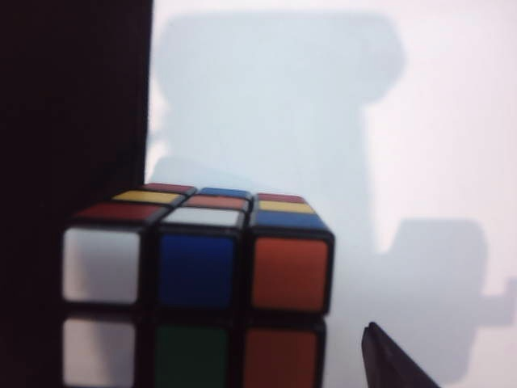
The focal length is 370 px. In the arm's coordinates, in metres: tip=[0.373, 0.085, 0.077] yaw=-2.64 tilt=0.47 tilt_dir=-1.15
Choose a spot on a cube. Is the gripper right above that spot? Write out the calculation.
Cube: pixel (199, 238)
Going straight down, the gripper lands at: (228, 335)
Offset right in the image ~ -0.006 m
Offset up in the image ~ 0.029 m
Image right, in the arm's axes = (cos(yaw), sin(yaw)) = (cos(-2.64), sin(-2.64)) = (-0.877, -0.481)
Image up, in the arm's axes = (-sin(yaw), cos(yaw)) = (0.481, -0.877)
Move = offset right * image right + offset up * image up = -0.006 * (-0.877, -0.481) + 0.029 * (0.481, -0.877) = (0.019, -0.023) m
Target = tip + move = (0.373, 0.085) + (0.019, -0.023) = (0.392, 0.062) m
Length of the move = sqrt(0.019**2 + (-0.023)**2) = 0.030 m
Lined up (within 0.02 m)? 0.030 >= 0.02, so no
